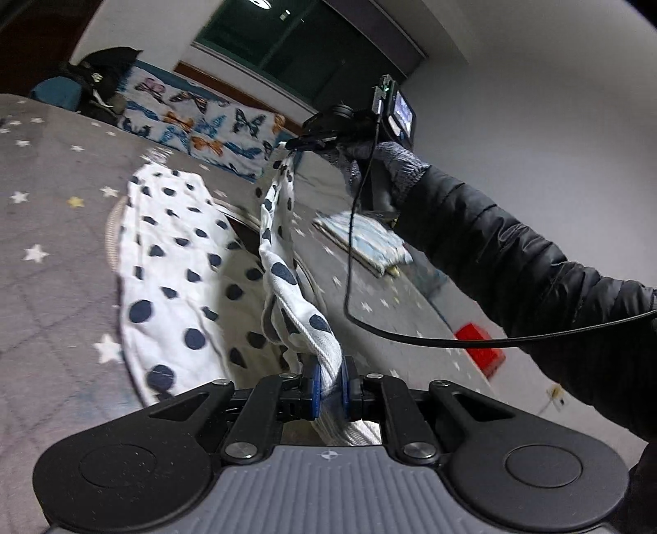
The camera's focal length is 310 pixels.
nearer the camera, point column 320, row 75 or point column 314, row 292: point column 314, row 292
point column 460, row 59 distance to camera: 7.4 ft
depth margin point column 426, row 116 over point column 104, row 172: 7.2 ft
